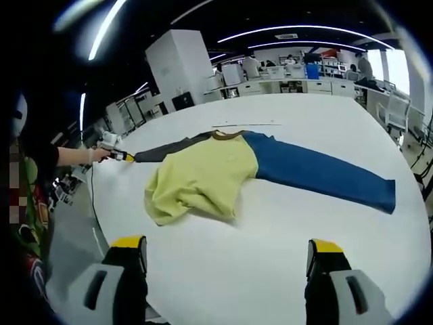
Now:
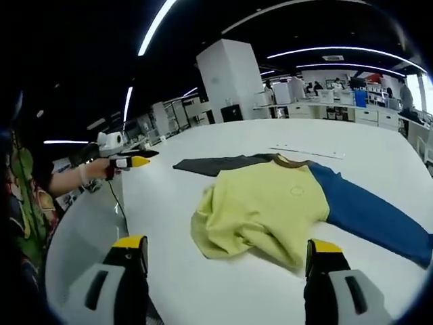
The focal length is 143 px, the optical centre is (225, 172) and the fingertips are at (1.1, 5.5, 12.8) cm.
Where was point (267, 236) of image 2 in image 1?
[200, 196]
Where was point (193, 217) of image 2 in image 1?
[145, 195]
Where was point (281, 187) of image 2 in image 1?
[216, 157]
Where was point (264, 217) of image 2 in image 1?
[200, 183]
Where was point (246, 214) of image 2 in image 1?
[186, 184]
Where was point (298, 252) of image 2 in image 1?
[225, 205]
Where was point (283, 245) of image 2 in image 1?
[212, 201]
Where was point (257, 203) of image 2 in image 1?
[195, 174]
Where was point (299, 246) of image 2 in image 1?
[226, 199]
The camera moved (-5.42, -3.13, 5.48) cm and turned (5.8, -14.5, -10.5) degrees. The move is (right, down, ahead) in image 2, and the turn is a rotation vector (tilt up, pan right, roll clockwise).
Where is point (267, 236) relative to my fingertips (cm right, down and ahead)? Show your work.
Same point in image 1: (200, 196)
Lens distortion: too large to triangulate
Depth by eye ≈ 18.9 cm
Right of the camera ≈ 6.3 cm
Down from the camera ≈ 9.4 cm
Offset = (right, down, depth) − fingertips = (6.3, 9.4, 18.9) − (1.1, 5.5, 12.8) = (5.2, 3.9, 6.1) cm
If I closed now, would that point be between the fingertips? no
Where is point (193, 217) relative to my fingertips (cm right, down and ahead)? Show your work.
Same point in image 1: (145, 195)
Lens distortion: too large to triangulate
Depth by eye ≈ 26.5 cm
Right of the camera ≈ -6.3 cm
Down from the camera ≈ 8.9 cm
Offset = (right, down, depth) − fingertips = (-6.3, 8.9, 26.5) − (1.1, 5.5, 12.8) = (-7.4, 3.4, 13.7) cm
If I closed now, would that point be between the fingertips? no
